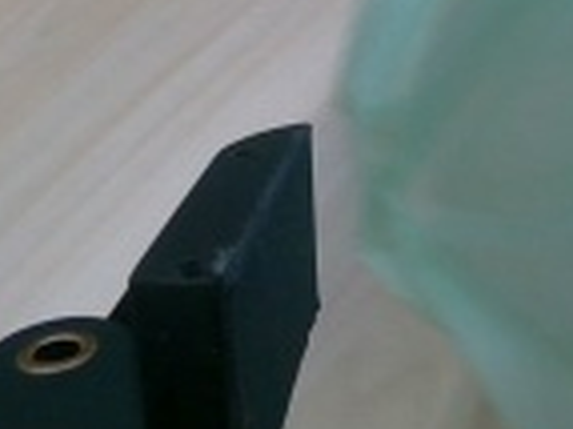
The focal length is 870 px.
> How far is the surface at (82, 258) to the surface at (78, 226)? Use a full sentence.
Measured point to point, the surface at (82, 258) and the surface at (78, 226) are 1.2 cm apart.
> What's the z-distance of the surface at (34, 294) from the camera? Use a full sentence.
Along the camera's viewing axis, the surface at (34, 294) is 27.3 cm out.
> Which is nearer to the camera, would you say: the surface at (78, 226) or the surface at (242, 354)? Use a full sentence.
In the comparison between the surface at (78, 226) and the surface at (242, 354), the closer to the camera is the surface at (242, 354).
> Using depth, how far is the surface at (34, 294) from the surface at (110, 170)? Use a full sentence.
A string stretched from the surface at (34, 294) to the surface at (110, 170) would measure 4.7 cm.
